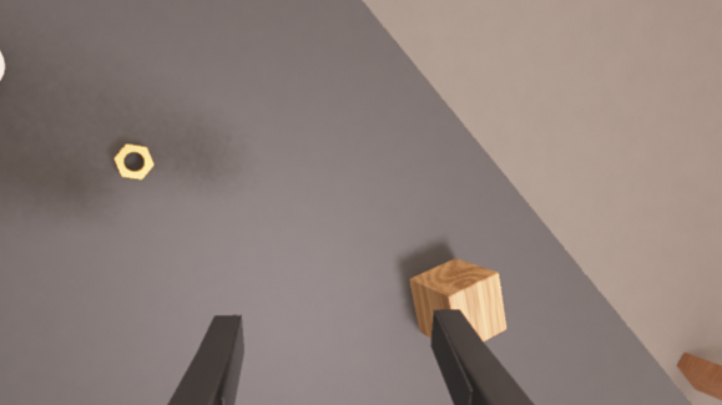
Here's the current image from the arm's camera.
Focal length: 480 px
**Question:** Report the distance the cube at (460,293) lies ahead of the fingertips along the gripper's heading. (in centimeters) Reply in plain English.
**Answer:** To be level with the cube at (460,293), the gripper must still advance 11.3 centimeters.

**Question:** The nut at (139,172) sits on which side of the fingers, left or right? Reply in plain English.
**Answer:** Compared with the jaws, the nut at (139,172) is off to the left.

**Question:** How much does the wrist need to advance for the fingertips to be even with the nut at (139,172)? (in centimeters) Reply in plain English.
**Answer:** Depth-wise, along the approach, the nut at (139,172) lies in front of the fingers by 8.9 centimeters.

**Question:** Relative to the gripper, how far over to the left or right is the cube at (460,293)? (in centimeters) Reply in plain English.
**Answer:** The left/right gap between the gripper fingers and the cube at (460,293) measures 8.5 centimeters to the right.

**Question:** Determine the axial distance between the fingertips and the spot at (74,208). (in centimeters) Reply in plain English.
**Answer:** The fingertips would come level with the spot at (74,208) after a forward move of 8.1 centimeters.

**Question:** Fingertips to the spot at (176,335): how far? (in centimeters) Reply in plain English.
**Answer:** The spot at (176,335) is located 13.3 centimeters from the end effector's fingertips.

